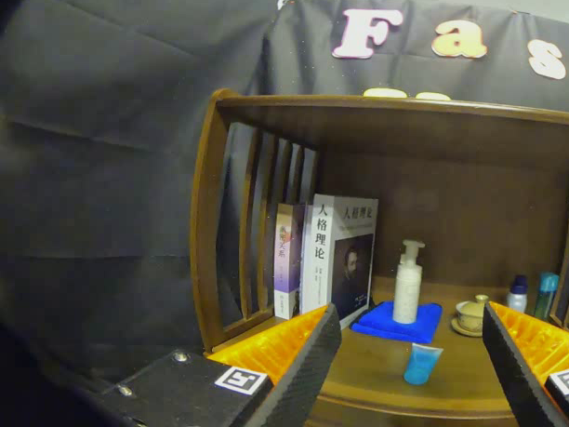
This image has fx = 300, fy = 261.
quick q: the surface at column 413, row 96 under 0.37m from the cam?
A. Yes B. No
B
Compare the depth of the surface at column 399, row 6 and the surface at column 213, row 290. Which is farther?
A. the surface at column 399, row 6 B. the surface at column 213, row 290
A
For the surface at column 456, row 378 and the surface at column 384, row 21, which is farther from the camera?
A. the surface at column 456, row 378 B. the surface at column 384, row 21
B
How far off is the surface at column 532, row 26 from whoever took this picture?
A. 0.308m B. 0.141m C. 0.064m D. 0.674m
D
